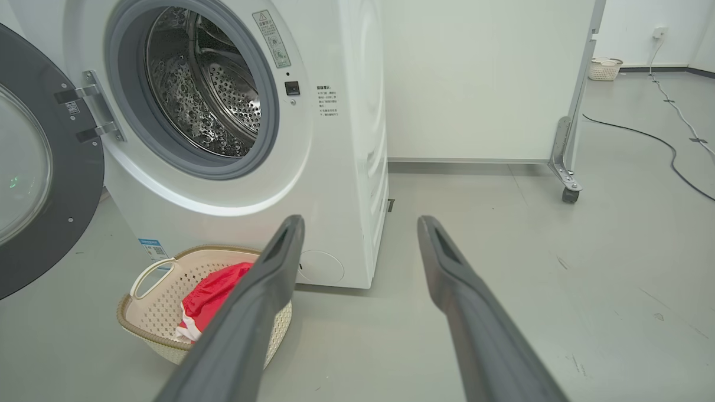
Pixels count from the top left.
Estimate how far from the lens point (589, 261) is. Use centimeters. About 72.5 centimeters from the camera.
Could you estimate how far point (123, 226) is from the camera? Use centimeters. Around 104.0 centimeters.
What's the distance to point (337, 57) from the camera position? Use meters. Estimated at 0.421 meters.
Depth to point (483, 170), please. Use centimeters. Approximately 119.5 centimeters.
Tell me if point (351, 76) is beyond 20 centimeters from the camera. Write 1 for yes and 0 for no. 1
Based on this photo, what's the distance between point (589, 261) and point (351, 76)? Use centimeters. 73.7 centimeters
